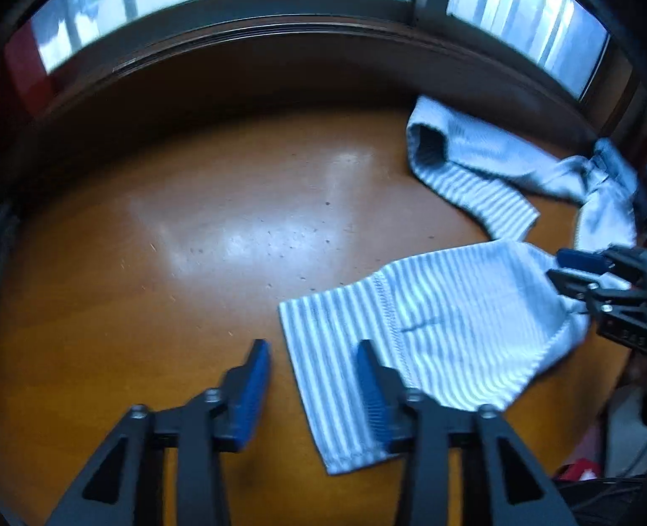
From the surface at (466, 285), how far is the surface at (272, 327)? Report lengths in cm. Answer in a sentence.
That's roughly 11.1 cm.
Report the depth value at the surface at (264, 413). Report lengths in cm. Tell me briefly.
Around 10.3 cm.
Would you say the surface at (238, 384) lies more than 5 cm from where the camera is?
Yes.
please estimate depth for the surface at (424, 173)
Report lengths in cm. Answer in a sentence.
I'd estimate 17.8 cm.
What's the depth of the surface at (297, 105) in this frame? Report lengths in cm. Tell me briefly.
Roughly 21.9 cm from the viewpoint.
The surface at (238, 384) to the surface at (249, 329), how far? Report lengths in cm. Tell me briefly.
Close to 4.7 cm.
